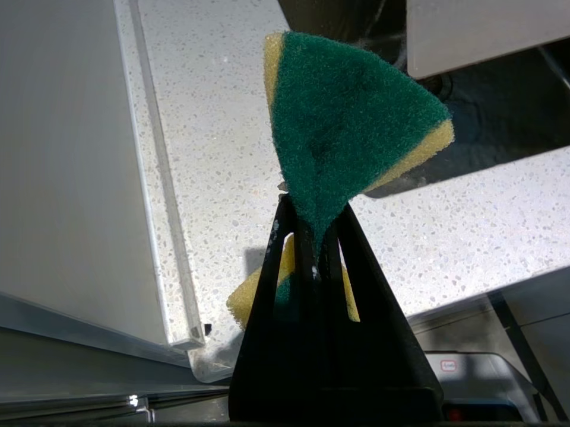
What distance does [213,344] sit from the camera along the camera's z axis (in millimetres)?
286

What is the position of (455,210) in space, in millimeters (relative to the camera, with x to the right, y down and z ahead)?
(143, -2, 327)

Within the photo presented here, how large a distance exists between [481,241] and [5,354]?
318 millimetres

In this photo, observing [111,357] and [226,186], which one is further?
[226,186]

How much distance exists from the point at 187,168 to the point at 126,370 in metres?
0.183

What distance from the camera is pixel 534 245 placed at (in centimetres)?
31.3

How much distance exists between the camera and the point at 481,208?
0.327m

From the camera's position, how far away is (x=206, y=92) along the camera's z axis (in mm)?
393

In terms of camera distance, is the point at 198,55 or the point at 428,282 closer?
the point at 428,282

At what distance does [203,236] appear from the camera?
12.72 inches

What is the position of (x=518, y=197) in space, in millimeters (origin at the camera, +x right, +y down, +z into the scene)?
(200, -14, 332)

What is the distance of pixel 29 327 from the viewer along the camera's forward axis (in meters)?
0.145

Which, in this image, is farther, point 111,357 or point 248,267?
point 248,267

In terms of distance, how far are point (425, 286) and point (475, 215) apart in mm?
79

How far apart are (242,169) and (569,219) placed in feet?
0.922

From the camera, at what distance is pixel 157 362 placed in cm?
27.8

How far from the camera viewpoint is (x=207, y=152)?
0.361 meters
